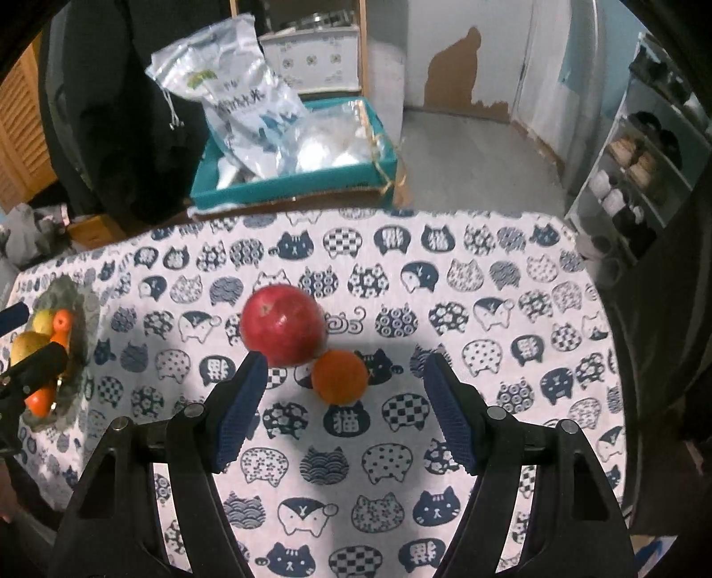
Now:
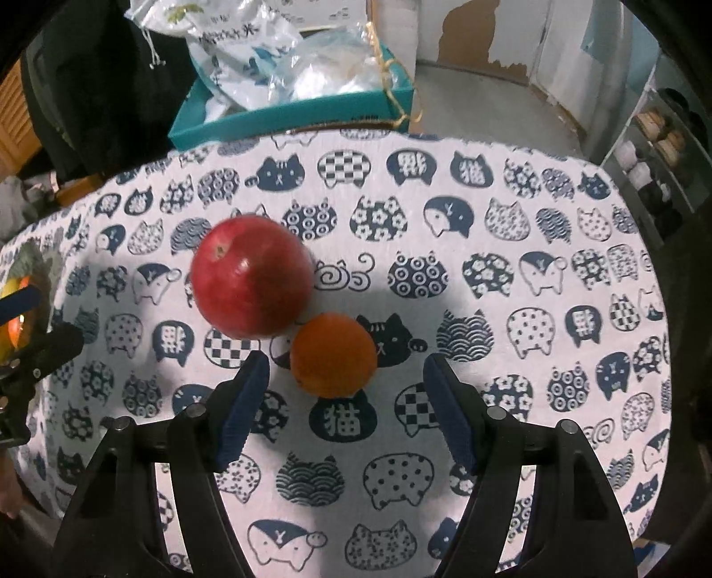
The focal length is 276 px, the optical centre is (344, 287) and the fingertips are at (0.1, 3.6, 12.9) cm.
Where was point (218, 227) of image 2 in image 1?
[260, 292]
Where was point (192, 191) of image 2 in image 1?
[224, 255]
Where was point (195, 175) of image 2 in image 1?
[226, 241]
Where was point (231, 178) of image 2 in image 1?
[257, 248]
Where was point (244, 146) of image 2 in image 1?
[265, 221]
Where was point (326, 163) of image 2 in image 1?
[329, 238]
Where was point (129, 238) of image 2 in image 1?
[170, 288]
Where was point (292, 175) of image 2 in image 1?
[304, 247]
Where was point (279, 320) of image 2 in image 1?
[304, 355]
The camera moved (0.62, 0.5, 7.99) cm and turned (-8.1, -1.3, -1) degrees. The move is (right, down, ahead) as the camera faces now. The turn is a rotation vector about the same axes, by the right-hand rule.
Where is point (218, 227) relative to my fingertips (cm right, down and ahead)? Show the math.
Match in image 1: (260, 292)
Lens distortion: too large to triangulate
Depth by eye: about 13.5 cm
Right of the camera: about -6.8 cm
Down from the camera: about -3.2 cm
From the fingertips = (right, down, depth) - fingertips = (-6.8, -3.2, 13.5) - (0.1, 3.6, 12.9) = (-6.9, -6.8, 0.6) cm
Would the fingertips close on that exact spot? no
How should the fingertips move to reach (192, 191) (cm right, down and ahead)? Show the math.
Match in image 1: (224, 255)
Lens distortion: too large to triangulate
Depth by eye: about 20.5 cm
Right of the camera: about -13.4 cm
Down from the camera: about -8.5 cm
From the fingertips = (right, down, depth) - fingertips = (-13.4, -8.5, 20.5) - (0.1, 3.6, 12.9) = (-13.5, -12.1, 7.6) cm
Would the fingertips close on that exact spot? no
